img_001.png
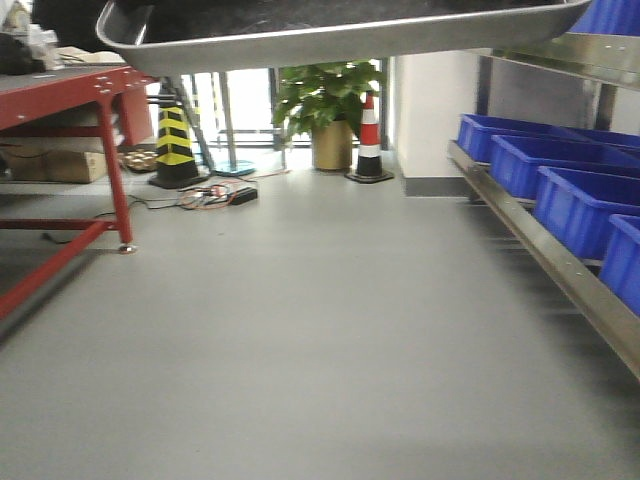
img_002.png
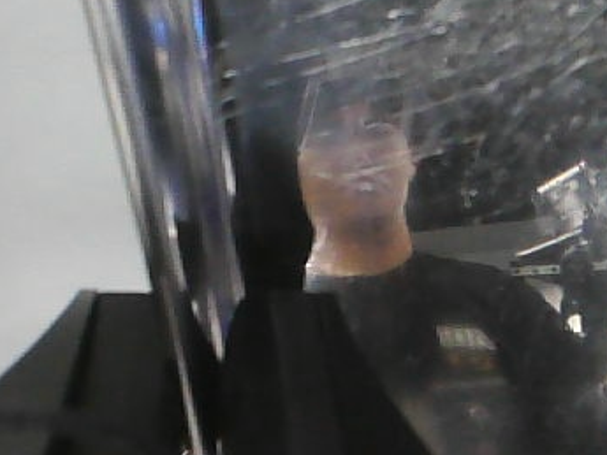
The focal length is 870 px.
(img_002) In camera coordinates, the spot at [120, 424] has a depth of 8.4 cm.
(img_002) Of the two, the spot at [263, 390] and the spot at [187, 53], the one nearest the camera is the spot at [263, 390].
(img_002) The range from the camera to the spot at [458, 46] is 14.5 cm.
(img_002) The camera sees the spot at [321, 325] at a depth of 10.4 cm.
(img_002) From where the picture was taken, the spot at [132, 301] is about 10.7 cm away.
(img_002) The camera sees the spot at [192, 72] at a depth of 14.6 cm.
